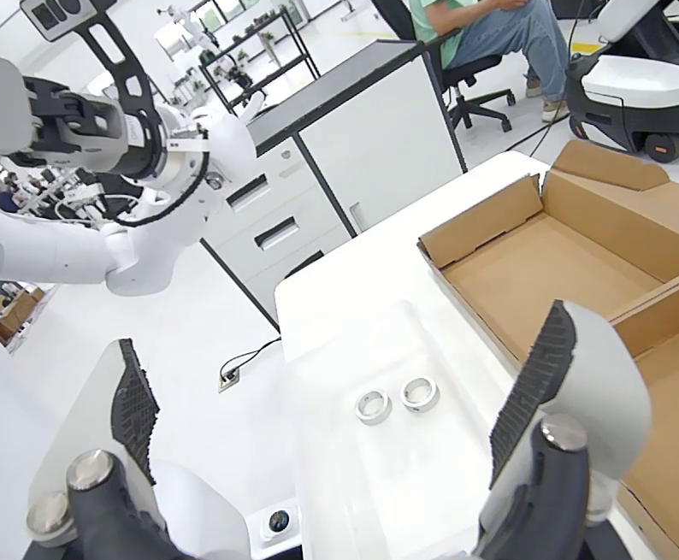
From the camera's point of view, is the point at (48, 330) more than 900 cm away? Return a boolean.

false

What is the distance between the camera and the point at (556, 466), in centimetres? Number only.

7.2

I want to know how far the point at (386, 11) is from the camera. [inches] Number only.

90.9

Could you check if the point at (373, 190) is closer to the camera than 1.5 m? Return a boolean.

true

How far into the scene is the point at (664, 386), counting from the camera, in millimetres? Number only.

389

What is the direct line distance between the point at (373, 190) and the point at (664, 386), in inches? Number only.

34.0

